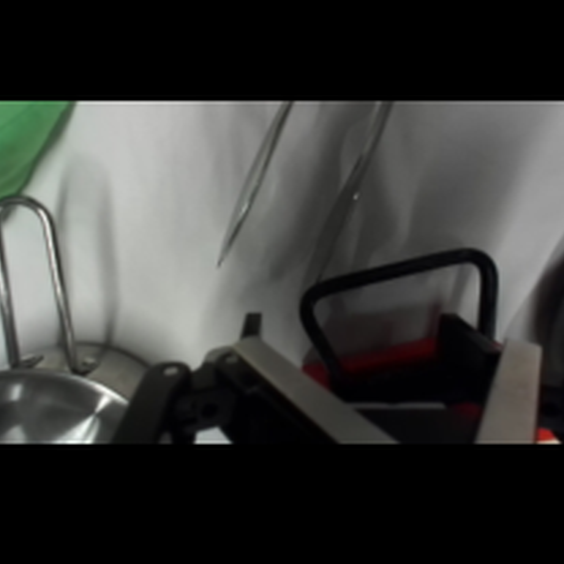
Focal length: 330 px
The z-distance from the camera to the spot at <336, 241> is 196 mm.
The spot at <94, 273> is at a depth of 196 mm.
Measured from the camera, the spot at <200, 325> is 208 mm away.
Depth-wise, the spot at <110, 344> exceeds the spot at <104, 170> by 31 mm.
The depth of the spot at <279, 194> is 187 mm.
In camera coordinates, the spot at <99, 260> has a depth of 194 mm.
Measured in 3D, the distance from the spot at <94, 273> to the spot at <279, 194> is 119 mm.
